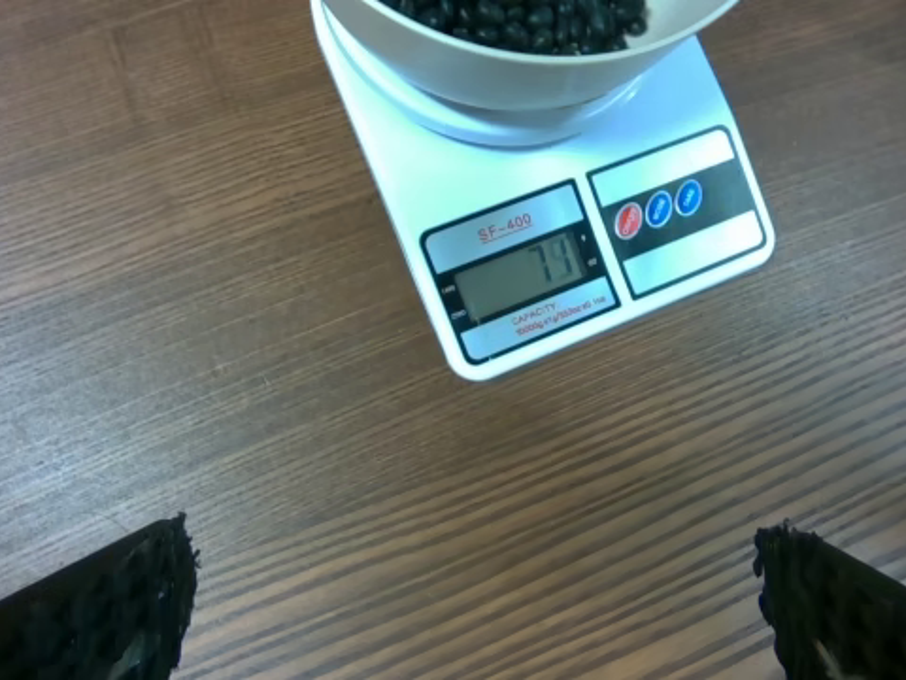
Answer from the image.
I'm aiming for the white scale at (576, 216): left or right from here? right
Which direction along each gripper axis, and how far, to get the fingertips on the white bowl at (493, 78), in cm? 0.1 cm to the right, 6.3 cm up, 12.1 cm forward
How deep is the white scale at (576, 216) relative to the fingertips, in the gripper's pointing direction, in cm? approx. 17.4 cm
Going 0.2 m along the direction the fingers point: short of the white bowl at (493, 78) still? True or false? false
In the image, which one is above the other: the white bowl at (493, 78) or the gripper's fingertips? the white bowl at (493, 78)
